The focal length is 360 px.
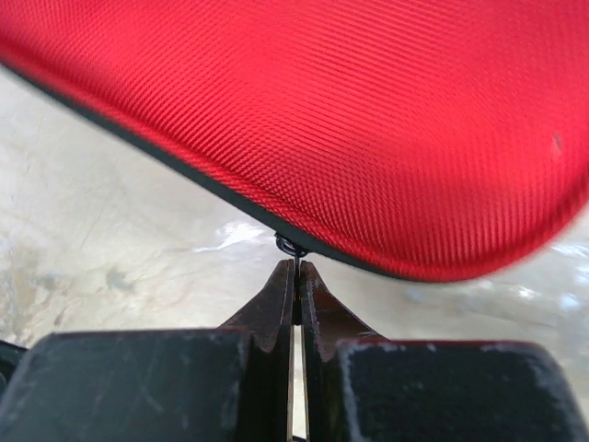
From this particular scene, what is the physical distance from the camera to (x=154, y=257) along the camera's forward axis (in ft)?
0.742

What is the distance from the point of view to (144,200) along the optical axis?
222 mm

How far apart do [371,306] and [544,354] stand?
17.3 centimetres

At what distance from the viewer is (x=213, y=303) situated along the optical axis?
22.2 cm

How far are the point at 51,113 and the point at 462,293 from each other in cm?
26.8

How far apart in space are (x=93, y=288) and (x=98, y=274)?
11 mm

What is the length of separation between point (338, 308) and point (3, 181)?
0.863 ft

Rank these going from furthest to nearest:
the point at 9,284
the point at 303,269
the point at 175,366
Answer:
the point at 9,284
the point at 303,269
the point at 175,366

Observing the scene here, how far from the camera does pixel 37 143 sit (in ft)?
0.760

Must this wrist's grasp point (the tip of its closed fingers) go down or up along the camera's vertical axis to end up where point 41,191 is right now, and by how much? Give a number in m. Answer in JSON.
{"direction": "up", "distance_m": 0.041}

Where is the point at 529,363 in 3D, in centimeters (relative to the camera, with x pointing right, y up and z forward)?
(2.0, -1.2, 3.2)

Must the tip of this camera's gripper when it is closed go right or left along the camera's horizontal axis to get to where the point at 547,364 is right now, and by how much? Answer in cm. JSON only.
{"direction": "right", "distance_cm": 2.4}

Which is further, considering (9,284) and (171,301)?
(9,284)

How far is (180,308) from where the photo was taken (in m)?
0.228

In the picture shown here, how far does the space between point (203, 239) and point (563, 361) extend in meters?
0.206

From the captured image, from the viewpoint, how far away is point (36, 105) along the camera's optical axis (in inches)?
8.96

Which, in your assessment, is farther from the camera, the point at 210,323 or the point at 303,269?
the point at 210,323

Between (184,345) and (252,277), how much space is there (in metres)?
0.183

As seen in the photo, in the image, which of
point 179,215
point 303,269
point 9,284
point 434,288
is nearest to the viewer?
point 303,269

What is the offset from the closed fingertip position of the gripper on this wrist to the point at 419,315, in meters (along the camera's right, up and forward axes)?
(0.065, -0.031, 0.048)

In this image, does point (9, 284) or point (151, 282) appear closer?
point (151, 282)

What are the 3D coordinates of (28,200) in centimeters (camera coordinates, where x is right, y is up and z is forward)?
(-18.3, 1.8, 24.0)

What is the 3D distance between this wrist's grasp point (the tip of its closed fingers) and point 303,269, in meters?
0.018

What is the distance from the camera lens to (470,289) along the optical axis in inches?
7.46

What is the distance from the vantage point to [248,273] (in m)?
0.215

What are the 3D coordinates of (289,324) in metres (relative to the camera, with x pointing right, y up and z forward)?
(-0.003, -0.023, 0.086)

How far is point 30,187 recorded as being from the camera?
238 mm
